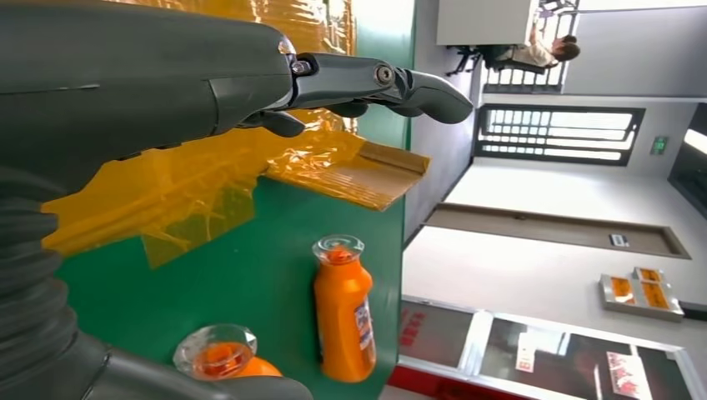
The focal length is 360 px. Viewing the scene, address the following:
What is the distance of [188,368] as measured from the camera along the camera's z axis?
12.26 inches
